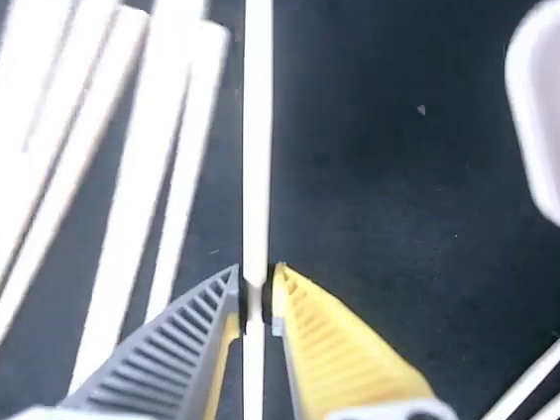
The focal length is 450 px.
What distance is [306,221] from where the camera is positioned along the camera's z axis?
15.3 cm

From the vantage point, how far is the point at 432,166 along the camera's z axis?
145mm

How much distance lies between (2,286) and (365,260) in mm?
130

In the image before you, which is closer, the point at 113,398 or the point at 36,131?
the point at 113,398

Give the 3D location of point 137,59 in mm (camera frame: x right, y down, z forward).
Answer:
(-42, -44, 134)

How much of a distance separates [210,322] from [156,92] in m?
0.07

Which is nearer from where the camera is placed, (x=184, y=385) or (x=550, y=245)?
(x=184, y=385)

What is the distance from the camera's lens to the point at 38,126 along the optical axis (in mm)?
140

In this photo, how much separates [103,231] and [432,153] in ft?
0.37

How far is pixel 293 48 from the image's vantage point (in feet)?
0.43

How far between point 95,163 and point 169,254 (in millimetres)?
39

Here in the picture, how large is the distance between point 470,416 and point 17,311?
0.599 feet

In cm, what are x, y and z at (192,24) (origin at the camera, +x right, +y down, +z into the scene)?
(-2.5, -5.4, 13.1)

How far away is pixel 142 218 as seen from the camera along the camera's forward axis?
0.15 meters

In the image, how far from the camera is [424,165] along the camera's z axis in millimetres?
146

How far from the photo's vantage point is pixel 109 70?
0.440 feet

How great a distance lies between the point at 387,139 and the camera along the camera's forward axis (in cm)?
14.3

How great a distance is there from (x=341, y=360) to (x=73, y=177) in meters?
0.10

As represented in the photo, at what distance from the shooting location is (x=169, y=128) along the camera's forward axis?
0.14m

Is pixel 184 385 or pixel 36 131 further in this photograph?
pixel 36 131

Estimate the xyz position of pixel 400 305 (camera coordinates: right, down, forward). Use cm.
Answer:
(4.5, 3.5, 16.4)
